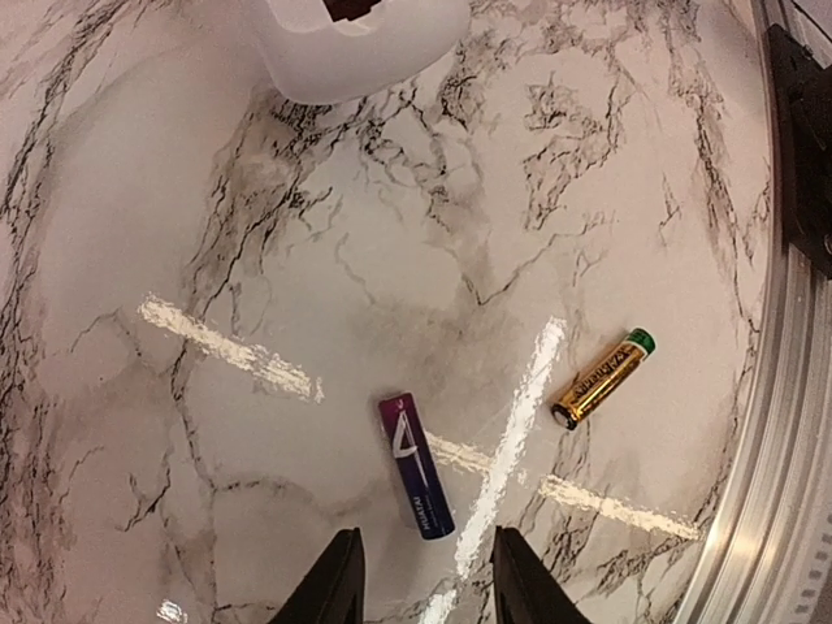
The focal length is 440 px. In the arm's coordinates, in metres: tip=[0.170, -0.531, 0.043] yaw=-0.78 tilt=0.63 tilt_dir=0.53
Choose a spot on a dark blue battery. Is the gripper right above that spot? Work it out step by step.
Dark blue battery: at (416, 466)
Spot straight below the gripper: (413, 523)
Gap right in the picture: about 0.001 m
Gap up in the picture: about 0.018 m
Picture right, in the arm's axes = (cos(yaw), sin(yaw)) = (cos(-0.78), sin(-0.78)) = (0.711, -0.703)
Picture up, in the arm's axes = (-sin(yaw), cos(yaw)) = (0.703, 0.711)
Move = gap right * picture right + gap up * picture up = 0.001 * (0.711, -0.703) + 0.018 * (0.703, 0.711) = (0.013, 0.012) m
Goal = tip + move = (0.170, -0.531) + (0.013, 0.012) = (0.183, -0.519) m
Distance to move = sqrt(0.013^2 + 0.012^2) = 0.018 m
Lined up (within 0.02 m)? 0.018 < 0.02, so yes
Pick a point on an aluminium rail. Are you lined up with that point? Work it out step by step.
Aluminium rail: at (780, 390)
Spot straight below the gripper: (413, 523)
Gap right in the picture: about 0.170 m
Gap up in the picture: about 0.029 m
Picture right, in the arm's axes = (cos(yaw), sin(yaw)) = (cos(-0.78), sin(-0.78)) = (0.711, -0.703)
Picture up, in the arm's axes = (-sin(yaw), cos(yaw)) = (0.703, 0.711)
Move = gap right * picture right + gap up * picture up = 0.170 * (0.711, -0.703) + 0.029 * (0.703, 0.711) = (0.141, -0.099) m
Goal = tip + move = (0.170, -0.531) + (0.141, -0.099) = (0.311, -0.630) m
Distance to move = sqrt(0.141^2 + (-0.099)^2) = 0.172 m
Lined up (within 0.02 m)? 0.172 >= 0.02, so no
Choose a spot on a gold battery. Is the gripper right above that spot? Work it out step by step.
Gold battery: at (602, 380)
Spot straight below the gripper: (413, 523)
Gap right in the picture: about 0.060 m
Gap up in the picture: about 0.039 m
Picture right, in the arm's axes = (cos(yaw), sin(yaw)) = (cos(-0.78), sin(-0.78)) = (0.711, -0.703)
Picture up, in the arm's axes = (-sin(yaw), cos(yaw)) = (0.703, 0.711)
Move = gap right * picture right + gap up * picture up = 0.060 * (0.711, -0.703) + 0.039 * (0.703, 0.711) = (0.070, -0.014) m
Goal = tip + move = (0.170, -0.531) + (0.070, -0.014) = (0.240, -0.545) m
Distance to move = sqrt(0.070^2 + (-0.014)^2) = 0.071 m
Lined up (within 0.02 m)? 0.071 >= 0.02, so no
